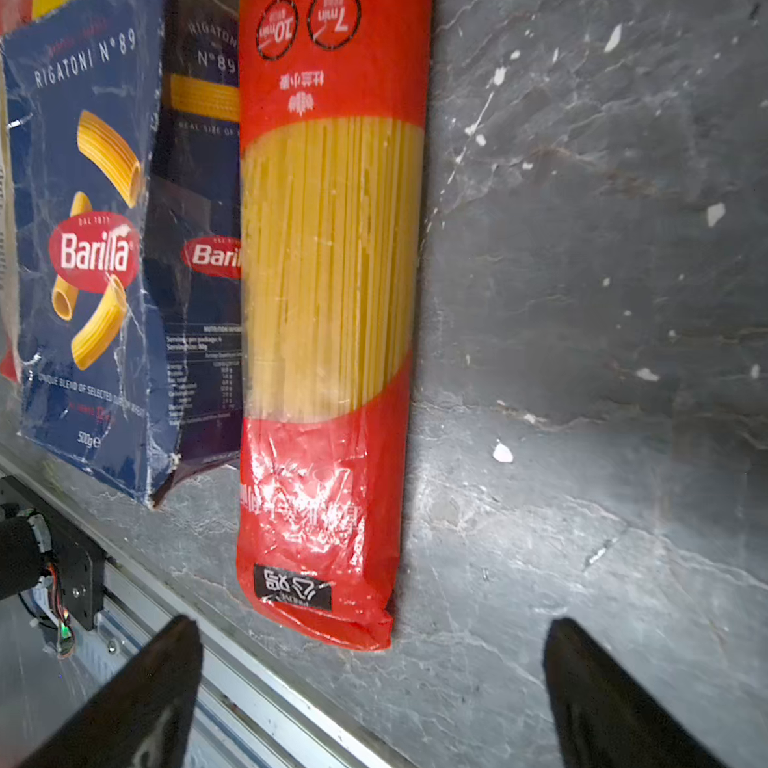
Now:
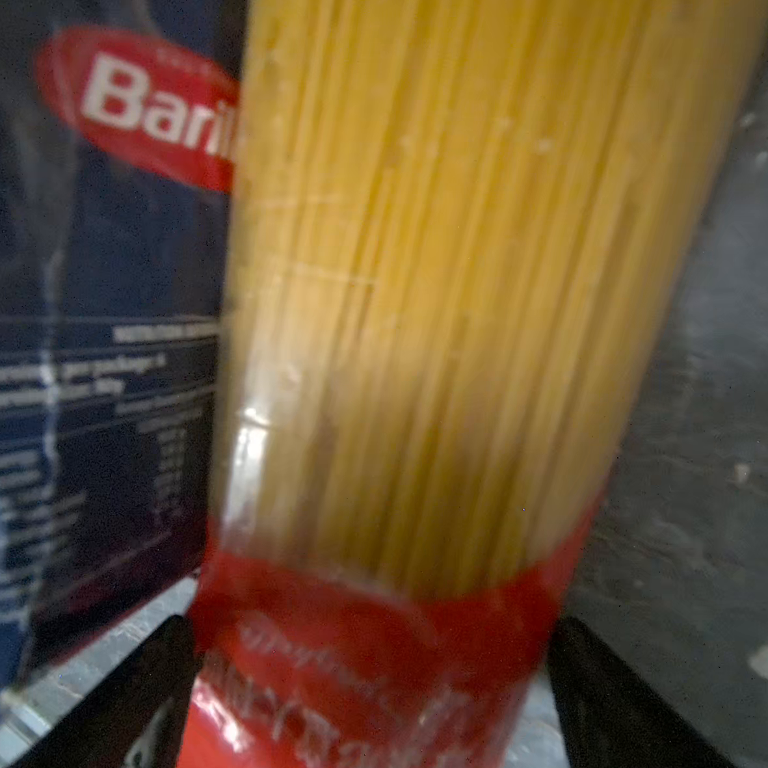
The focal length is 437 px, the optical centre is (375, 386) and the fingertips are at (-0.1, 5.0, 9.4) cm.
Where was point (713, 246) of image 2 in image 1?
[434, 262]
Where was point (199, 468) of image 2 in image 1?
[238, 387]
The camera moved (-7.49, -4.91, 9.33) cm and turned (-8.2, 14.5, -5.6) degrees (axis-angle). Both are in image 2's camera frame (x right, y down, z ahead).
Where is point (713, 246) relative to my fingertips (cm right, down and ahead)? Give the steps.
Match in image 1: (434, 262)
Lens distortion: small
Corrected for the turn = (434, 262) rotated by (8.2, -14.5, 5.6) degrees = (339, 193)
Shift in x = 339 - 713 = -374 px
Pixels from centre = 339 - 375 = -36 px
Depth = (focal length * move right - pixels from centre * move ahead) / shift = (437 * (-7.49) - (-36) * 9.33) / (-374) = (-3273.13 - (-335.88)) / (-374) = -2937.25 / (-374) = 7.9 cm
Right of the camera = (x - centre x) * depth / focal length = (713 - 375) * 7.9 / 437 = 6.1 cm
Down from the camera = (y - centre y) * depth / focal length = (246 - 386) * 7.9 / 437 = -2.5 cm
Offset = (right, down, depth) - fingertips = (6.1, -2.5, 7.9) - (-0.1, 5.0, 9.4) = (6.2, -7.5, -1.5) cm
If I closed now, would that point be between the fingertips? no
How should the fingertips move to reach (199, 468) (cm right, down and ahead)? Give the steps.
Match in image 1: (238, 387)
Lens distortion: small
Corrected for the turn = (238, 387) rotated by (8.2, -14.5, 5.6) degrees = (104, 299)
Shift in y = 299 - 468 = -169 px
Pixels from centre = 299 - 386 = -87 px
Depth = (focal length * move down - pixels from centre * move ahead) / shift = (437 * (-4.91) - (-87) * 9.33) / (-169) = (-2145.67 - (-811.71)) / (-169) = -1333.96 / (-169) = 7.9 cm
Right of the camera = (x - centre x) * depth / focal length = (199 - 375) * 7.9 / 437 = -3.2 cm
Down from the camera = (y - centre y) * depth / focal length = (468 - 386) * 7.9 / 437 = 1.5 cm
Offset = (right, down, depth) - fingertips = (-3.2, 1.5, 7.9) - (-0.1, 5.0, 9.4) = (-3.1, -3.5, -1.5) cm
If I closed now, would that point be between the fingertips? no
